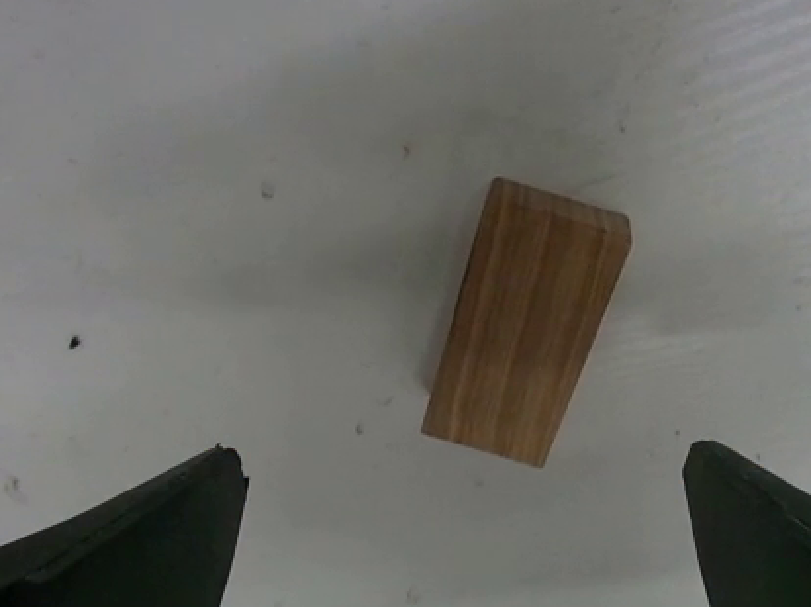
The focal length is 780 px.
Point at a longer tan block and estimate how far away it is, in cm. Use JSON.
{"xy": [549, 255], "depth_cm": 15.2}
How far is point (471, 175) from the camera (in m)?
0.160
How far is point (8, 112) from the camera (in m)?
0.164
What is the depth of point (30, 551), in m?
0.093
